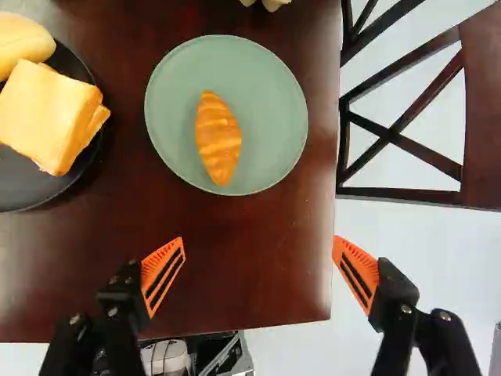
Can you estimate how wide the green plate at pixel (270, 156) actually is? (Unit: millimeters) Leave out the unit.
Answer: 256
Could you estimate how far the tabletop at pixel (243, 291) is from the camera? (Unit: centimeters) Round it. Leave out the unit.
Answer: 31
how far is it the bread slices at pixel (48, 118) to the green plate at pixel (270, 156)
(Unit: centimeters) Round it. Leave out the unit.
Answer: 29
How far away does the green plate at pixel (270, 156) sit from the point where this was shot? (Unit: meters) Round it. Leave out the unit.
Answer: 0.32
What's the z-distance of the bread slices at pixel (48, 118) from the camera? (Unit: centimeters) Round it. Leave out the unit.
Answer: 21
